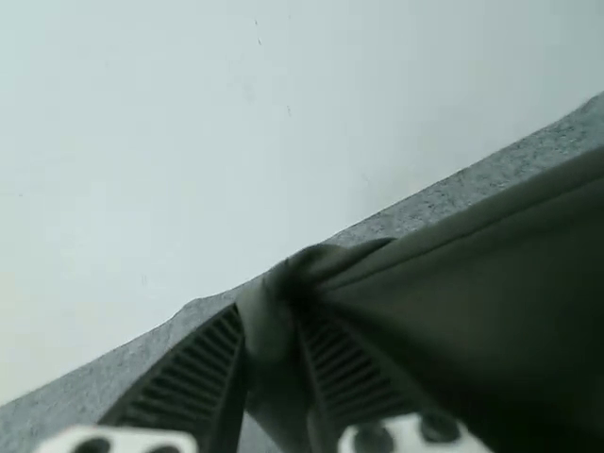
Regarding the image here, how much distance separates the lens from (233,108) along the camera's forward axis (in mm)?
336

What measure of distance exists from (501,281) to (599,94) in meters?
0.343

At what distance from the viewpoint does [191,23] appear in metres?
0.297

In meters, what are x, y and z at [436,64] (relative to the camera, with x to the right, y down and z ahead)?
(0.112, -0.135, 0.354)

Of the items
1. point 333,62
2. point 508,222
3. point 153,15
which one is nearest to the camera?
point 508,222

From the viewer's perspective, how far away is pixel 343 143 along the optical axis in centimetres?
37.8

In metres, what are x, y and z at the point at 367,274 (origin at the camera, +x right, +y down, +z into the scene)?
(0.020, 0.014, 0.127)

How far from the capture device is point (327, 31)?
0.319 metres

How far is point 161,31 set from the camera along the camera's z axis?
296 millimetres

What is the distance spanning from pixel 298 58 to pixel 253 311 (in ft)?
0.850

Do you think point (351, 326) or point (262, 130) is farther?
point (262, 130)

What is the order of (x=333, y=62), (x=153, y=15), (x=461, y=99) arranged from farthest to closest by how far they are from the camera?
(x=461, y=99)
(x=333, y=62)
(x=153, y=15)

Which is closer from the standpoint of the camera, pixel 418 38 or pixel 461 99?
pixel 418 38

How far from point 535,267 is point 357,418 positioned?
72 mm

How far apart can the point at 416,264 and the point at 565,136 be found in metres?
0.312

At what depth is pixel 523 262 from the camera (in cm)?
12.1

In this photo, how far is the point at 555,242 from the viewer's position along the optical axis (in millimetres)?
118

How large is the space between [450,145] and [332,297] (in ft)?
0.998

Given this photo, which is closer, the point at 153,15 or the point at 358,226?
the point at 153,15

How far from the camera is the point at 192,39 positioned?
0.303 metres

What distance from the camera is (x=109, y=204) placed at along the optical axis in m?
0.357

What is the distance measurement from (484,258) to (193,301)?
0.347 metres

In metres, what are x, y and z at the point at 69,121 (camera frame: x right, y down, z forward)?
(-0.170, -0.078, 0.315)
